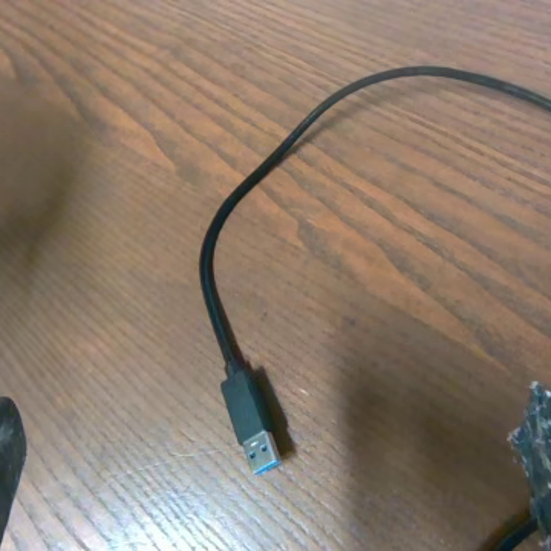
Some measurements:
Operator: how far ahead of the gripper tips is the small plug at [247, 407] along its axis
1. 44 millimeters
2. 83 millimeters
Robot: 2. 83 millimeters
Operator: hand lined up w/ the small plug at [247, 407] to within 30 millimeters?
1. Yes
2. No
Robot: 2. No
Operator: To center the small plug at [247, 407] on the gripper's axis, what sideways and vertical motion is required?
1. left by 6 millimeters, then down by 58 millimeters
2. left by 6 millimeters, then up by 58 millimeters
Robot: 1. left by 6 millimeters, then down by 58 millimeters
